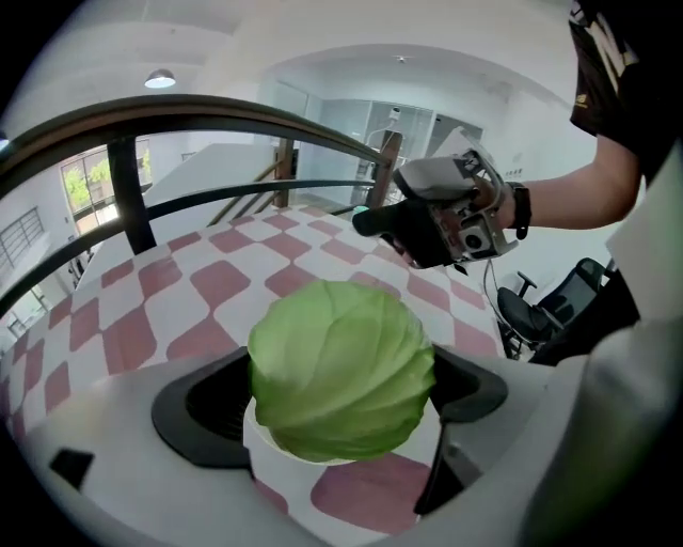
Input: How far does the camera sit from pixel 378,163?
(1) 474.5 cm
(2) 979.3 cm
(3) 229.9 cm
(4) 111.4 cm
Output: (4) 111.4 cm
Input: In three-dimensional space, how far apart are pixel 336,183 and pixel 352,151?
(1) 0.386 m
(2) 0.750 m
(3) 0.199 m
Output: (3) 0.199 m
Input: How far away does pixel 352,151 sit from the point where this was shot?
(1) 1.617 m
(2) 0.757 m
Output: (2) 0.757 m
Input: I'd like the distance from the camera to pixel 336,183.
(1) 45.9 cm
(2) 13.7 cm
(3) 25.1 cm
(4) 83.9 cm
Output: (4) 83.9 cm
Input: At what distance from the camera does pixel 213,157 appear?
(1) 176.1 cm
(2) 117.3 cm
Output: (2) 117.3 cm
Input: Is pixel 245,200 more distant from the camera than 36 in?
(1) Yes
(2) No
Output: (1) Yes
